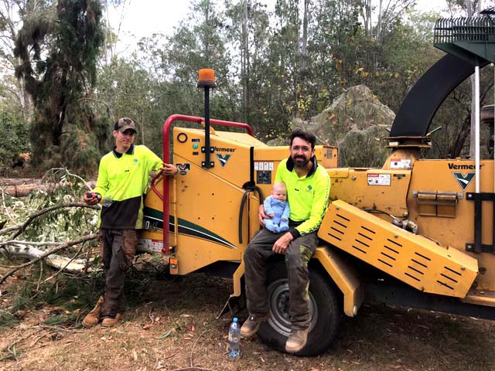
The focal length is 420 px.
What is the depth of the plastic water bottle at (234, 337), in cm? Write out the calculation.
Edge pixels: (234, 317), (233, 358)
True size ≈ 37.4 cm
Size in pixels = √((234 − 233)² + (358 − 317)²) = 41 px
Depth = focal length × true size ÷ size in pixels = 420 × 37.4 ÷ 41 = 383.1 cm
